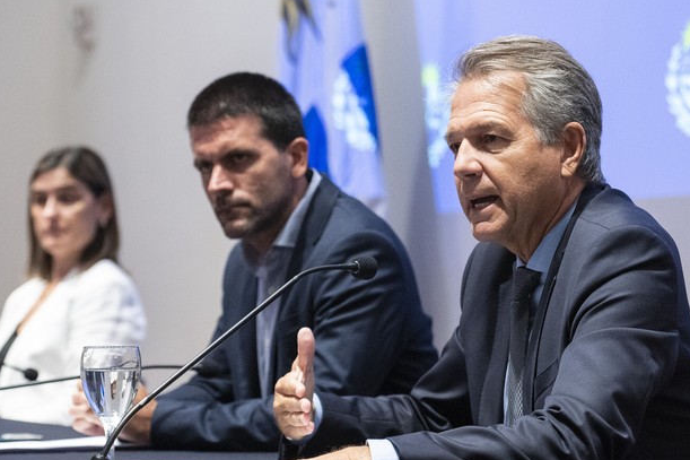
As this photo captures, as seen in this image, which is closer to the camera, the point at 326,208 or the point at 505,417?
the point at 505,417

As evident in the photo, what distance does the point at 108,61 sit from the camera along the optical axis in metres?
12.5

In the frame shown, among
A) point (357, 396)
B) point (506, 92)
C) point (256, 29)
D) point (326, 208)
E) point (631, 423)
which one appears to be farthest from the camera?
point (256, 29)

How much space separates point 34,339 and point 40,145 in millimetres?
5430

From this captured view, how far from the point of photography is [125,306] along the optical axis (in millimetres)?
8035

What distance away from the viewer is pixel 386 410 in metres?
4.85

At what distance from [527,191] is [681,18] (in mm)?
1356

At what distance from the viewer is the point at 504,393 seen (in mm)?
4394

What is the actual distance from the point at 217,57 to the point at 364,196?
2941 millimetres

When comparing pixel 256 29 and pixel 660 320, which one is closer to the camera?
pixel 660 320

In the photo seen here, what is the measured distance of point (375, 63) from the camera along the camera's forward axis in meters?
8.25

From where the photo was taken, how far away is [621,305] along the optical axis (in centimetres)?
374

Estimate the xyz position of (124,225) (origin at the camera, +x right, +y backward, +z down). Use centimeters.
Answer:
(-113, -1219, -2)

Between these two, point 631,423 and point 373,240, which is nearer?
point 631,423

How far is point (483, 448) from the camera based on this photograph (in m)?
3.39

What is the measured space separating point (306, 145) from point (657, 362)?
301cm

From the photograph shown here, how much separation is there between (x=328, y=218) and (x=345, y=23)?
1.81 meters

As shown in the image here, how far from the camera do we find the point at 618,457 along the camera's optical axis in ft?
11.8

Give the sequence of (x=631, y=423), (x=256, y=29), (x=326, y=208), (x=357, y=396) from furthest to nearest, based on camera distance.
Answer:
(x=256, y=29) > (x=326, y=208) > (x=357, y=396) > (x=631, y=423)

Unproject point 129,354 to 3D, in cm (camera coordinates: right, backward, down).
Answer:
(-36, -393, 21)

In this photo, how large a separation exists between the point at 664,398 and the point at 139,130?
8.11m

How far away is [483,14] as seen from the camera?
281 inches

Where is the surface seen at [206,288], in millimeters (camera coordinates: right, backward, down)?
(-630, -10762, 266)
